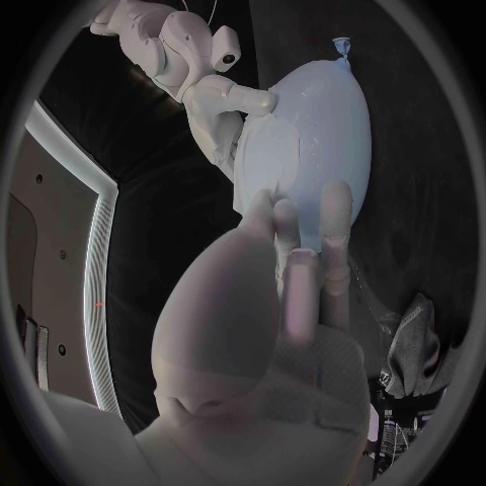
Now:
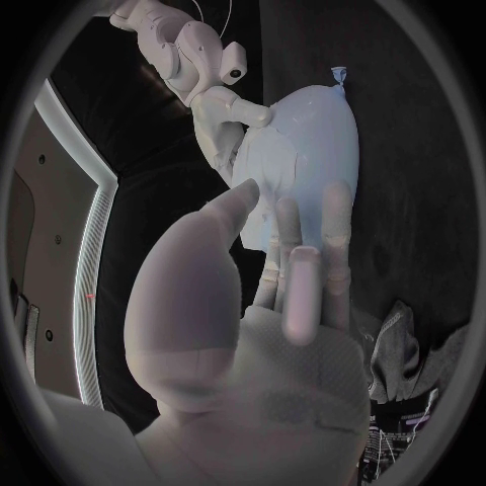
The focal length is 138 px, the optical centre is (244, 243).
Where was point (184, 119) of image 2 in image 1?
[179, 116]
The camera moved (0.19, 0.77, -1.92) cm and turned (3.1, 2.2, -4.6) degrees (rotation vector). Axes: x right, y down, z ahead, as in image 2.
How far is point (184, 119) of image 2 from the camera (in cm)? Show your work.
Same point in image 1: (179, 116)
Lens distortion: too large to triangulate
Estimated depth ≈ 77.9 cm
